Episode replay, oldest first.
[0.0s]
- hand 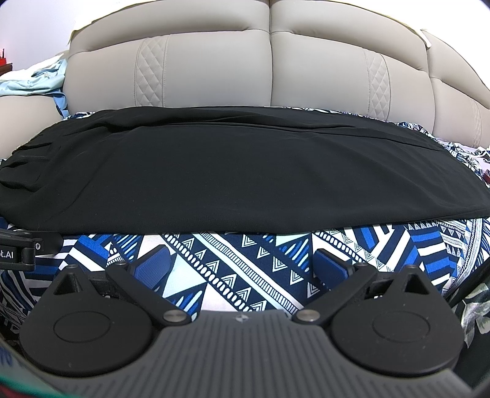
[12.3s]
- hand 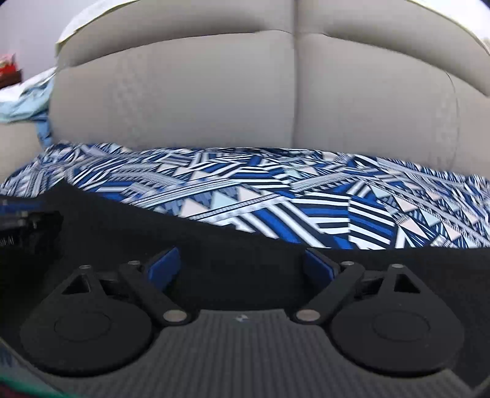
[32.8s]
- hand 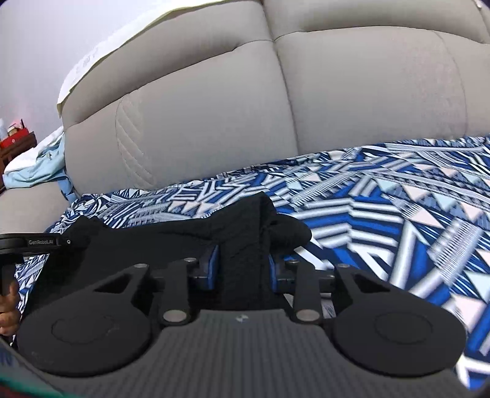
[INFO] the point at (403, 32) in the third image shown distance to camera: 0.272 m
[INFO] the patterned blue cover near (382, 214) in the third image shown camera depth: 0.184 m
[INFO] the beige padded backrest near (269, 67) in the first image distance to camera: 0.564 m
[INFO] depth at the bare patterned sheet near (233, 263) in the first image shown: 0.148 m
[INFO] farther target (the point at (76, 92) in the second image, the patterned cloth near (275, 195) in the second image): The point at (76, 92) in the second image
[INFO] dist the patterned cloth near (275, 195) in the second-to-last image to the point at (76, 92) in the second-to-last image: 0.556 m
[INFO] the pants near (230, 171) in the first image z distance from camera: 0.221 m
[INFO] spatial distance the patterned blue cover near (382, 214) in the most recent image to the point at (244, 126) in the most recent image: 0.293 m
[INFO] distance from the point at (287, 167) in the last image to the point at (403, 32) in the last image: 0.375 m
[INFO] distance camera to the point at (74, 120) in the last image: 0.535 m
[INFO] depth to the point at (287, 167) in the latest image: 0.363 m
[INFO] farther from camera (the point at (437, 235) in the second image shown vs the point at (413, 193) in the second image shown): The point at (413, 193) in the second image shown
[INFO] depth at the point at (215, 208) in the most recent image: 0.287 m
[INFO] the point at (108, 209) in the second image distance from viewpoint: 0.170 m
